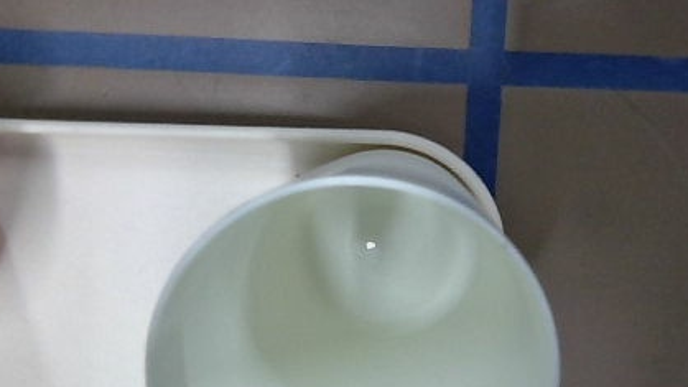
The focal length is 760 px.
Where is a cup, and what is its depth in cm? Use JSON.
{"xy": [357, 298], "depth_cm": 22.5}
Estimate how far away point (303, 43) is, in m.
0.214
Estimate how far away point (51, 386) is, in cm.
23.0
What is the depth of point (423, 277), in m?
0.224
